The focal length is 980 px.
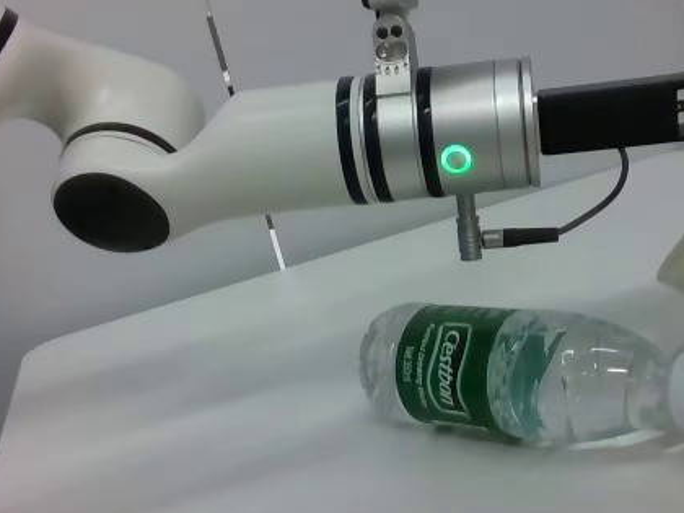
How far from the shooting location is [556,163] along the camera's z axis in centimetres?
88.0

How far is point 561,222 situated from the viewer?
0.774 m

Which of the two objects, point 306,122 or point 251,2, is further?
point 251,2

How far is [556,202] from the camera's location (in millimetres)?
833

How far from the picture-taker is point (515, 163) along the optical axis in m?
0.407

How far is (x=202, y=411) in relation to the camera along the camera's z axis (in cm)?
59.5

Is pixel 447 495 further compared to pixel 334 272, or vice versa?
pixel 334 272

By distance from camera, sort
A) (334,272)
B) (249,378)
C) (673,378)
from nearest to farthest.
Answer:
(673,378)
(249,378)
(334,272)

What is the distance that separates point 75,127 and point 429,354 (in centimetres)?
19.2

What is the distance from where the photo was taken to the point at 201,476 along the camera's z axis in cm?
51.3

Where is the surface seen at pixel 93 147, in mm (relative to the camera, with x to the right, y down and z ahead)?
(-109, -48, 448)

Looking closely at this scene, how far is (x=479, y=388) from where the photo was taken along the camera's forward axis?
43.9 centimetres

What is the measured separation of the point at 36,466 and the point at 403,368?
0.790 feet

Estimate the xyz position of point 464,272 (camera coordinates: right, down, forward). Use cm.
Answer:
(9.0, 1.2, 71.4)

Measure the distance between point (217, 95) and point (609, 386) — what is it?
491 millimetres

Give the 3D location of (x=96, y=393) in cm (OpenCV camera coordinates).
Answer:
(-16.2, 9.1, 66.7)

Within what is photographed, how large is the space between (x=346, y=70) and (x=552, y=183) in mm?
215

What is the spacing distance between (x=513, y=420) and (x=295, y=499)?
0.111m

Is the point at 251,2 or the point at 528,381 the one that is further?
the point at 251,2

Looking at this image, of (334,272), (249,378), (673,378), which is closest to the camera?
(673,378)

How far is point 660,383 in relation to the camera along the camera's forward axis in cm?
40.3

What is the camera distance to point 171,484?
513 mm

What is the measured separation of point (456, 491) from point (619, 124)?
0.174 meters
